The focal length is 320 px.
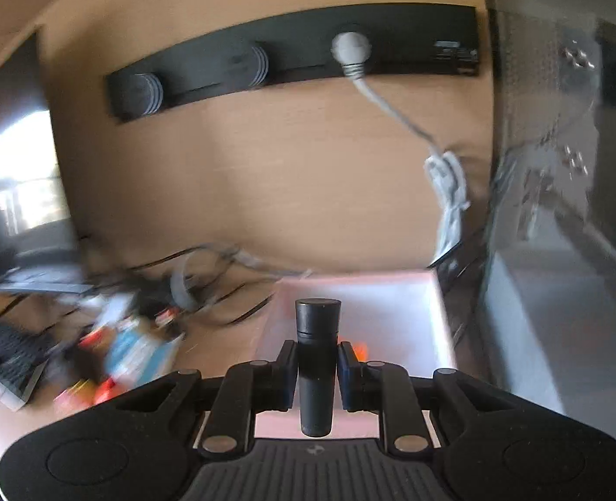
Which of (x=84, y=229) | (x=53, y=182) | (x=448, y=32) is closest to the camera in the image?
(x=448, y=32)

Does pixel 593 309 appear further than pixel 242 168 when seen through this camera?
No

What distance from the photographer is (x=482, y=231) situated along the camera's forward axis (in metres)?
0.365

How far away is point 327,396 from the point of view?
0.395 feet

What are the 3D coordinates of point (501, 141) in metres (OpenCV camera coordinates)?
(0.179, -0.105, 0.254)

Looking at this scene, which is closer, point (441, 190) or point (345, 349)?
point (345, 349)

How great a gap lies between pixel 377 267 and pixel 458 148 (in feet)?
0.659

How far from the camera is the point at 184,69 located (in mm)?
351

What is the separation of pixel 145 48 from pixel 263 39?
17.9 cm

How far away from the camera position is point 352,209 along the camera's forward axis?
1.387 ft

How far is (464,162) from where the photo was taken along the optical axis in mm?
356

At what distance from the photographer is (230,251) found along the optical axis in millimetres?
498

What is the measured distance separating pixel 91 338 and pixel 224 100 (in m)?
0.384

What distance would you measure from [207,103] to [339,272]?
0.303 m

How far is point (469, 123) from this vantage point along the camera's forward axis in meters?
0.331

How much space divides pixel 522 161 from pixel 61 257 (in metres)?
0.613

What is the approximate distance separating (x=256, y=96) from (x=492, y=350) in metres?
0.401

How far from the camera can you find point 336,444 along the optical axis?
5.5cm

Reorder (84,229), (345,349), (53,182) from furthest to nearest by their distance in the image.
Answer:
(84,229)
(53,182)
(345,349)

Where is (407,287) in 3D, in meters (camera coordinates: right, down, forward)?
(0.125, 0.045, 0.391)

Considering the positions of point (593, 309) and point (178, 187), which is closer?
point (593, 309)

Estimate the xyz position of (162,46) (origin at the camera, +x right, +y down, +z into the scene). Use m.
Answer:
(-0.196, -0.278, 0.343)

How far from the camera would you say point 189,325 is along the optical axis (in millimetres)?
459
